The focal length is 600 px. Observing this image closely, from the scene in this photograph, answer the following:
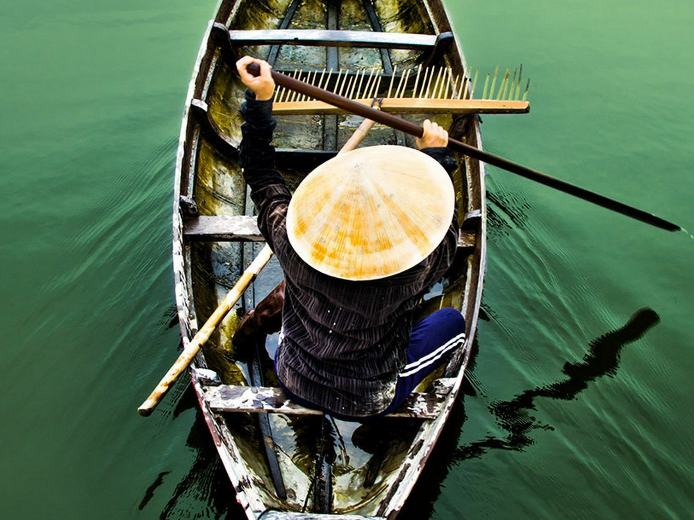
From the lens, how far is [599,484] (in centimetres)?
379

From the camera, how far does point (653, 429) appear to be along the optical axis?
4.10m

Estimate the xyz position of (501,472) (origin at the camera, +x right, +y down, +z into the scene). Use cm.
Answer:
(100, 137, 385)

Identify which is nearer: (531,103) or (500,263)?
(500,263)

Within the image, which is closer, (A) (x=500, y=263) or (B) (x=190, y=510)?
(B) (x=190, y=510)

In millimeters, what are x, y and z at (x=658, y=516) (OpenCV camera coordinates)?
(1907, 1574, 3626)

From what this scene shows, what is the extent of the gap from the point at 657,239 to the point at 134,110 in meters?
5.61

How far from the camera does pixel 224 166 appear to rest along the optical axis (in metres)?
4.89

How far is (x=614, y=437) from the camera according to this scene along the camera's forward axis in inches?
159

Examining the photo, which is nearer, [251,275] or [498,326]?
[251,275]

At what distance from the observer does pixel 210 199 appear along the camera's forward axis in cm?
452

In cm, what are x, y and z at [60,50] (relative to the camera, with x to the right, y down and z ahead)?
(-350, -257, 744)

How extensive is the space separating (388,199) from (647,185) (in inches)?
192

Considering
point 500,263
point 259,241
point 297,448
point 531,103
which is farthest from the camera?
point 531,103

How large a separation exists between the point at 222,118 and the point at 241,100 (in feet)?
1.69

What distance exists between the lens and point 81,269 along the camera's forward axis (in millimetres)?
5028

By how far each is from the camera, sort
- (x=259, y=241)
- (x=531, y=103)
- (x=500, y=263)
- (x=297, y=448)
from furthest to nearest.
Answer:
(x=531, y=103) > (x=500, y=263) > (x=259, y=241) > (x=297, y=448)

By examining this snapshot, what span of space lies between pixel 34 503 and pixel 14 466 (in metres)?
0.32

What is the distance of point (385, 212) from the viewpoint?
2.03m

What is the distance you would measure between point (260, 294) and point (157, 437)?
1.14 meters

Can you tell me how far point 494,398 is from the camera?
14.0 ft

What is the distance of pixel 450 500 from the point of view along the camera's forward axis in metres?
3.69

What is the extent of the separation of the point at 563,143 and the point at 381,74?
2.17 meters
